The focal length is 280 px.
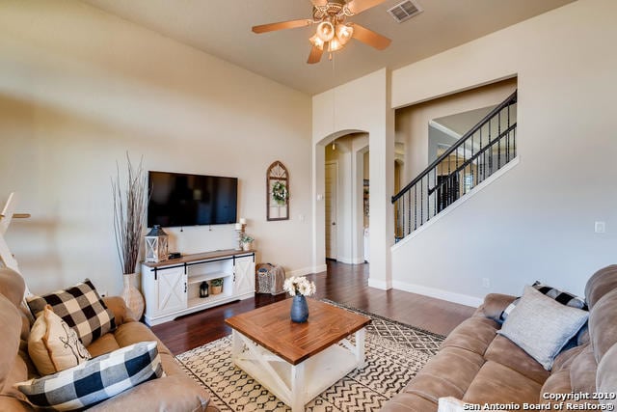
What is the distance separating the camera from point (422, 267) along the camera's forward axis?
4.29m

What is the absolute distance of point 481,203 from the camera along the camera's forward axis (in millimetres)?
3715

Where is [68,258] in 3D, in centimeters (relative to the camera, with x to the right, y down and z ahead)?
(-260, 57, 299)

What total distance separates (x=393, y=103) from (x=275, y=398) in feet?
14.3

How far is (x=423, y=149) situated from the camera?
17.6ft

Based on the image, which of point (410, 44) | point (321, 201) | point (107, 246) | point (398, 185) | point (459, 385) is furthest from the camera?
point (398, 185)

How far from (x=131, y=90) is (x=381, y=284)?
14.8 feet

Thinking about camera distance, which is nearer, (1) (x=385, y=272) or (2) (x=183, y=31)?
(2) (x=183, y=31)

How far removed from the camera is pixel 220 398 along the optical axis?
6.60 feet

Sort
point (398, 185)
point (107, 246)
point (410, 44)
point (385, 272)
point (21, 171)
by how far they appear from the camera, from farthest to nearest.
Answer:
point (398, 185) > point (385, 272) > point (410, 44) > point (107, 246) > point (21, 171)

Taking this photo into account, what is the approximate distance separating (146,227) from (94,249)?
560mm

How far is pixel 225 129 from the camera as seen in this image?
4.27m

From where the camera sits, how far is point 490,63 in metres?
3.62

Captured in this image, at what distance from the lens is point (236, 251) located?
415cm

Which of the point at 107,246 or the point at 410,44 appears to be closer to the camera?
the point at 107,246

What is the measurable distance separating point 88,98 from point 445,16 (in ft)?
13.9

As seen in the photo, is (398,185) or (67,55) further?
(398,185)

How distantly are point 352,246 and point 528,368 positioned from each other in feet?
16.1

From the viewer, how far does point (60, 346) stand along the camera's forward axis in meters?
1.26

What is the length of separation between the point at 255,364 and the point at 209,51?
4072mm

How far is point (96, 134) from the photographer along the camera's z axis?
3.15m

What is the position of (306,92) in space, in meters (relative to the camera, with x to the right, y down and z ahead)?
(-0.05, -2.23, 5.39)

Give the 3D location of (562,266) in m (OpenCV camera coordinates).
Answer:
(2.89, 0.69, 3.13)
